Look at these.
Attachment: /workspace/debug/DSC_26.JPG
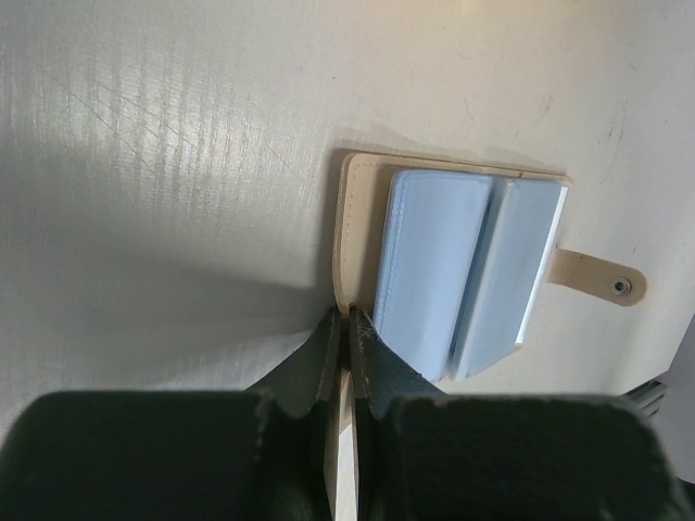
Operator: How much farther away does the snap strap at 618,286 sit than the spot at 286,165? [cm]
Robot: 10.6 cm
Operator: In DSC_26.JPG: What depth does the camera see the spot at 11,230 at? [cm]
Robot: 8.4 cm
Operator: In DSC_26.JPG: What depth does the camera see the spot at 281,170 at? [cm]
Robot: 11.7 cm
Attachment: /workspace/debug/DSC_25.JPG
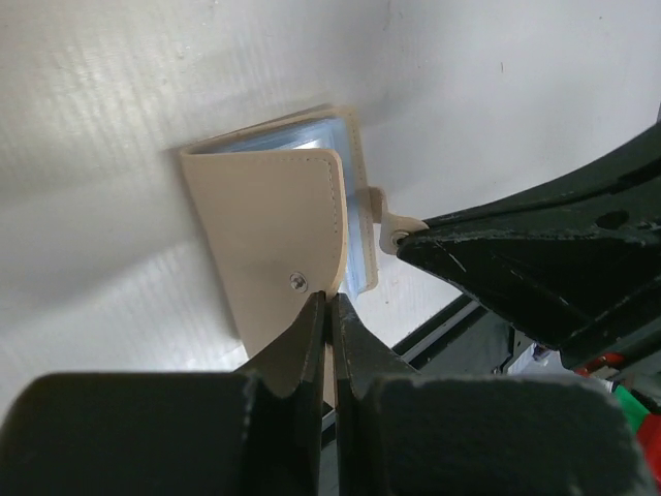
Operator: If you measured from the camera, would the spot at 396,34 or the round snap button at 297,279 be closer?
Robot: The round snap button at 297,279
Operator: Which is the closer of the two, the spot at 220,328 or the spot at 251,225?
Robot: The spot at 251,225
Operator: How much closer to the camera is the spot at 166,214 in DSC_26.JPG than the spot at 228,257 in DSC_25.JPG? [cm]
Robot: 6.8 cm
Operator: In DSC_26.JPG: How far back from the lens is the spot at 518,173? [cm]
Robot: 19.1 cm
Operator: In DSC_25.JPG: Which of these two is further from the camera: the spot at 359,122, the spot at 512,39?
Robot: The spot at 512,39
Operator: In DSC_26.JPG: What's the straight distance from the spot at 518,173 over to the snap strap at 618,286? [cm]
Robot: 9.0 cm
